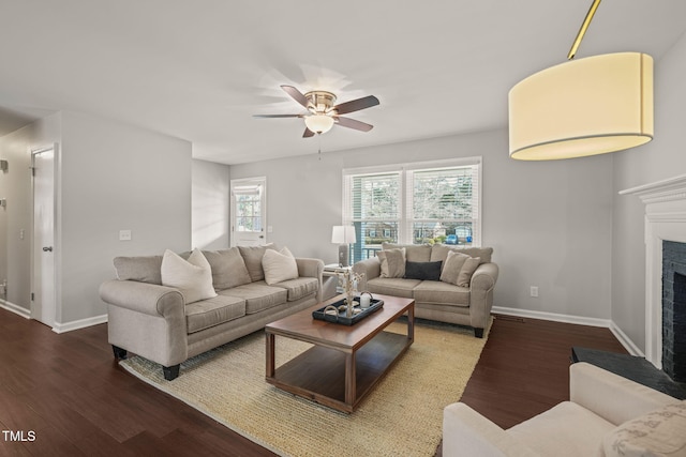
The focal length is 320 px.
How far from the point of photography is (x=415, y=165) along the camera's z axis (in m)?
4.90

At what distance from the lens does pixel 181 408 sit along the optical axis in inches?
84.4

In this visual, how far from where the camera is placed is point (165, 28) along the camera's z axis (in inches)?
84.5

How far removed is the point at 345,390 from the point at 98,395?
1.82m

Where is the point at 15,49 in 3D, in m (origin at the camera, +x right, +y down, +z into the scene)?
(-2.48, -1.35, 2.40)

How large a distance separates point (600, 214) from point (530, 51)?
2475 millimetres

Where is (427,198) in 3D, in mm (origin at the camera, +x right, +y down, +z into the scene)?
(1287, -459, 4863)

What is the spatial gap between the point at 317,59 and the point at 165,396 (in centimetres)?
278

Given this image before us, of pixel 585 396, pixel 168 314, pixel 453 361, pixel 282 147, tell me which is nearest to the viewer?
pixel 585 396

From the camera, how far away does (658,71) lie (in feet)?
8.54

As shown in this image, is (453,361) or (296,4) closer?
(296,4)

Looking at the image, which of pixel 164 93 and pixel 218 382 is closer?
pixel 218 382

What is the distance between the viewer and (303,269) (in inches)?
171

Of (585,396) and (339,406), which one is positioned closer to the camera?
(585,396)

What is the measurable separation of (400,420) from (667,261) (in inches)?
87.4

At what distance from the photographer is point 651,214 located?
2467 millimetres

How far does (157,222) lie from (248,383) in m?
3.13

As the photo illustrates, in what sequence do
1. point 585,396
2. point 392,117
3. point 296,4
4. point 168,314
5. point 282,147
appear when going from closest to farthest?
point 585,396 → point 296,4 → point 168,314 → point 392,117 → point 282,147

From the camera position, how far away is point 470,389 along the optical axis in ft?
7.88

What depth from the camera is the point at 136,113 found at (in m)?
3.78

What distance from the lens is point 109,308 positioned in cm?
288

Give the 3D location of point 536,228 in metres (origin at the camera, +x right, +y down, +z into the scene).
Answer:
(2.51, 0.00, 4.12)

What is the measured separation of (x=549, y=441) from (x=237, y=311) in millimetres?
2529
